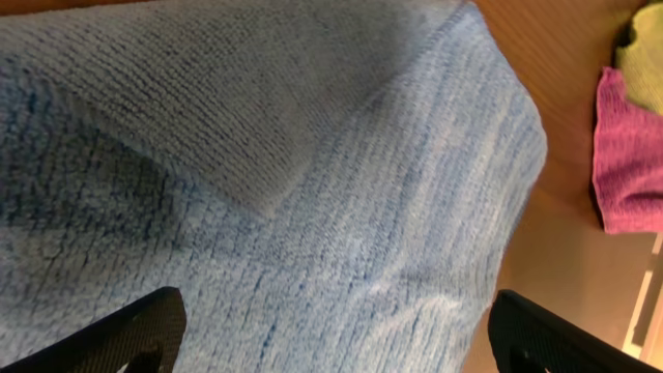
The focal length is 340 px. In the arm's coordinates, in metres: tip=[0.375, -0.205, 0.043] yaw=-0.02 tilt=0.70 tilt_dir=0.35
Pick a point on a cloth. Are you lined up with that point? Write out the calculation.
Cloth: pixel (272, 153)
Where the gripper would land if lowered straight down: (252, 249)
Error right in the image ≈ 0.010 m
Error up in the image ≈ 0.037 m
Image right, in the arm's axes = (cos(yaw), sin(yaw)) = (cos(-0.02), sin(-0.02)) = (1.000, -0.020)
Image up, in the arm's axes = (-sin(yaw), cos(yaw)) = (0.020, 1.000)
Move = error right · image right + error up · image up = 0.010 · (1.000, -0.020) + 0.037 · (0.020, 1.000) = (0.011, 0.037) m
Goal = tip + move = (0.375, -0.205) + (0.011, 0.037) = (0.386, -0.168) m
Length of the move = √(0.011² + 0.037²) = 0.039 m
Lined up (within 0.02 m)? 0.039 ≥ 0.02, so no
